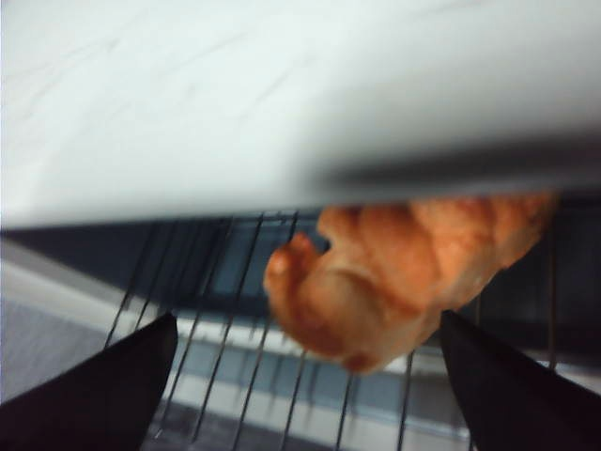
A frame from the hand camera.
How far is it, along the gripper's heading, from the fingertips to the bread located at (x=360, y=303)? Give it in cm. 1.0 cm
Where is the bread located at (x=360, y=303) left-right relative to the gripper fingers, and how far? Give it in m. 0.015 m right
